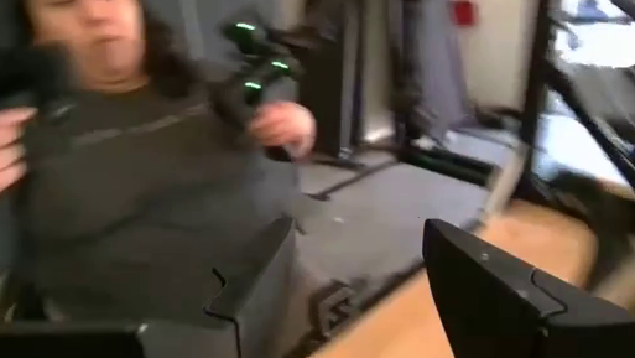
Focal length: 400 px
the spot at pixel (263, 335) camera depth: 73 millimeters
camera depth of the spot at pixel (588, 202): 295 millimeters
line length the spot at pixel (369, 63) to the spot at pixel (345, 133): 552 millimeters
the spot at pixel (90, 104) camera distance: 608 millimeters
